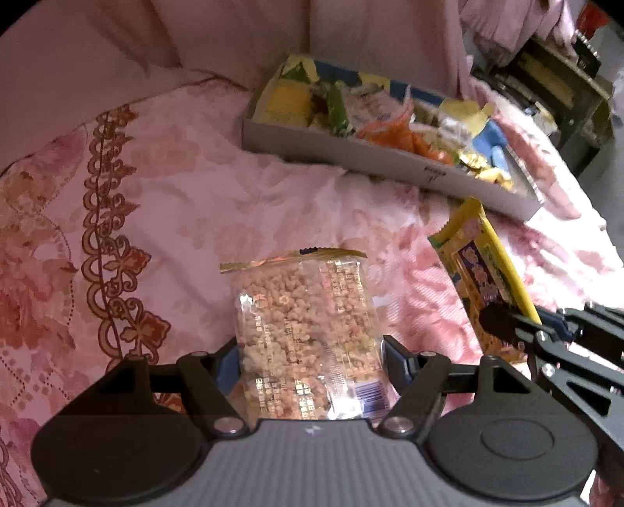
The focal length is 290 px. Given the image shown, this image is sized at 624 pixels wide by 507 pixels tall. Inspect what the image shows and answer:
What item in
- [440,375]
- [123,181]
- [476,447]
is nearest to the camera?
[476,447]

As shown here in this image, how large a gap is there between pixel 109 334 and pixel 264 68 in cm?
40.8

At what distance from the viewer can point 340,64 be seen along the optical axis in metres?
0.373

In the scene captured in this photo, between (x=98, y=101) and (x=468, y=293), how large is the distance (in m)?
0.420

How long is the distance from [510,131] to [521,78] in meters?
0.516

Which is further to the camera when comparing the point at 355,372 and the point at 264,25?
the point at 264,25

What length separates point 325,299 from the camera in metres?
0.147

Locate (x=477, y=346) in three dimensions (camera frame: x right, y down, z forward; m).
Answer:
(0.139, 0.065, 0.211)

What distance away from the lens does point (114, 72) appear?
245 millimetres

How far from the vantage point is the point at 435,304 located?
21.8 cm

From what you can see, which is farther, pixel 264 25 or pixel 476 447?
pixel 264 25

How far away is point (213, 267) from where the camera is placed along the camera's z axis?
181 millimetres

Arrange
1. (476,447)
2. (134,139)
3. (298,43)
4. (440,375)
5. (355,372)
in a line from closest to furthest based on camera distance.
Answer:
(476,447) < (440,375) < (355,372) < (134,139) < (298,43)

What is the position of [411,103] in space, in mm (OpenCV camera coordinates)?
(85, -145, 212)

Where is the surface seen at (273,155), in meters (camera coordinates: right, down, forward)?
(-0.037, -0.106, 0.250)

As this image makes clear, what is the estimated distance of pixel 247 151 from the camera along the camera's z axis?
24.6 centimetres

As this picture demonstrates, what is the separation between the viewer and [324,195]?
0.240 m

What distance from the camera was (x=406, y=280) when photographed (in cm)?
22.1

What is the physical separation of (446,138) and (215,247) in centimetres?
25.8

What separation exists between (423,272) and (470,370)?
152 millimetres

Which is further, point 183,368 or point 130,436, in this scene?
point 183,368

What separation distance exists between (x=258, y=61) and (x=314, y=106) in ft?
0.556

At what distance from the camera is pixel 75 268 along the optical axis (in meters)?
0.149
